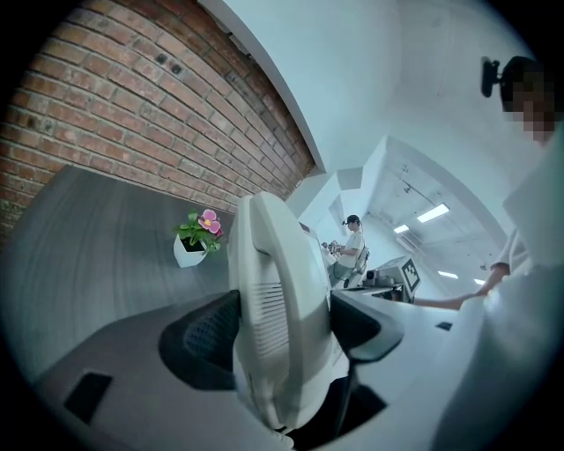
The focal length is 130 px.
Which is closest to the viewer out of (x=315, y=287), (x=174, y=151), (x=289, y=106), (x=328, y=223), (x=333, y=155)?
(x=315, y=287)

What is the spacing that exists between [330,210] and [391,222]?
3.90 m

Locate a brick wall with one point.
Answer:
[132, 114]

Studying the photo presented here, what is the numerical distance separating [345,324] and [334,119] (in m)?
0.97

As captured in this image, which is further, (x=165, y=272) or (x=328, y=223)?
(x=328, y=223)

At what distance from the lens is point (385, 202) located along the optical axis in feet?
11.65

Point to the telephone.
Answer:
(283, 290)

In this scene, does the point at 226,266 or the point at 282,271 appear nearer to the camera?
the point at 282,271

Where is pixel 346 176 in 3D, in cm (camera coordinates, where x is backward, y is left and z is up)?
(-104.5, -56.0, 43.9)

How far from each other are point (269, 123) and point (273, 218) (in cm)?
72.0

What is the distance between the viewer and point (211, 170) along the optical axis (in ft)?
1.85

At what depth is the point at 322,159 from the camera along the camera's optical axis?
0.85 meters

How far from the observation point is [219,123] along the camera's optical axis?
0.45 meters

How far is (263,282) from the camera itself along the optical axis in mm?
104

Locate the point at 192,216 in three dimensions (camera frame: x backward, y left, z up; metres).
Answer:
(-0.275, 0.206, 0.026)

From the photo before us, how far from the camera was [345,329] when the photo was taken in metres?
0.08

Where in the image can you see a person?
[353,251]

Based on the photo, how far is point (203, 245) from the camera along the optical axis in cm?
31.9

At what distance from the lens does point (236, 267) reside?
0.352 ft

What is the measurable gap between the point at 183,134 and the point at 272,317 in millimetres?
642
